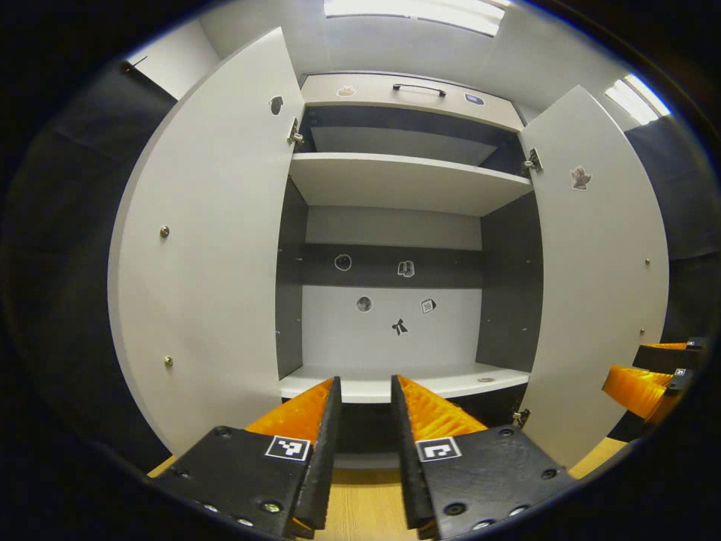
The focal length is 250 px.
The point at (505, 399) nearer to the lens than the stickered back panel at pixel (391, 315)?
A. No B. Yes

B

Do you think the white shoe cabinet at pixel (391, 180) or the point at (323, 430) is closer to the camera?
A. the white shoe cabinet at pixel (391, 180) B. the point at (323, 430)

B

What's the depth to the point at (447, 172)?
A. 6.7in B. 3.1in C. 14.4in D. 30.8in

C

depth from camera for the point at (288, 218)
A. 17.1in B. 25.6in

A

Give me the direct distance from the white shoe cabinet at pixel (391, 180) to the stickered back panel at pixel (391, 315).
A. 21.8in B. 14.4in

B

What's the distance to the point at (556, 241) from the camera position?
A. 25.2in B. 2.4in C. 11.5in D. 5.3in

C

